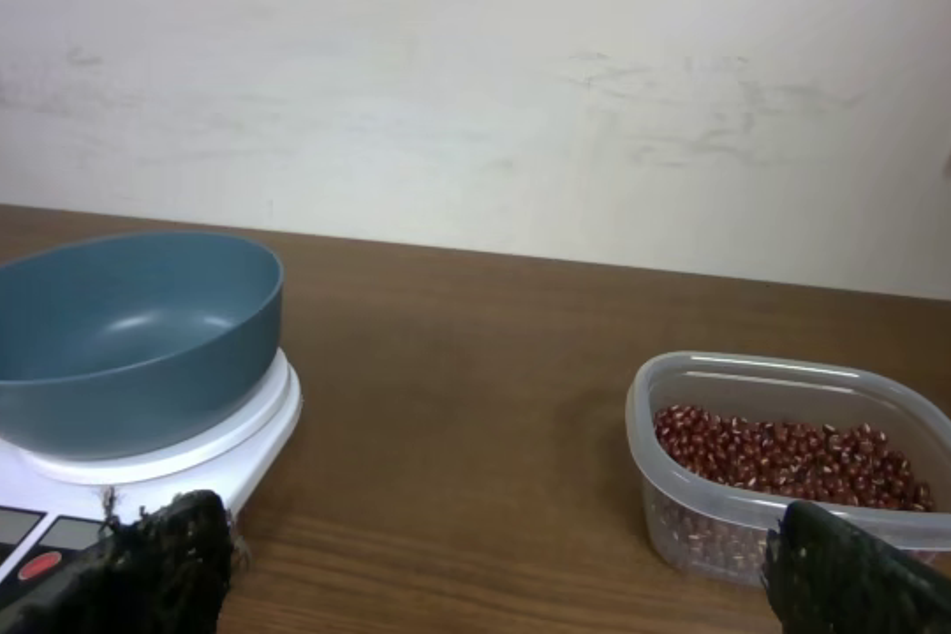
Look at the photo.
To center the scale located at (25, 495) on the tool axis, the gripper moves 24.0 centimeters left and 12.7 centimeters down.
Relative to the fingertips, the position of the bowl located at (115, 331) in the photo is higher.
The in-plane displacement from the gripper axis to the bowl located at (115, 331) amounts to 25.4 centimeters left and 8.9 centimeters down.
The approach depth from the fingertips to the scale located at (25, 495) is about 14.5 centimeters.
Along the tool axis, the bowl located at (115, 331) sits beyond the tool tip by 25.4 centimeters.
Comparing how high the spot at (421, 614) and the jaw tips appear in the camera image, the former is lower.
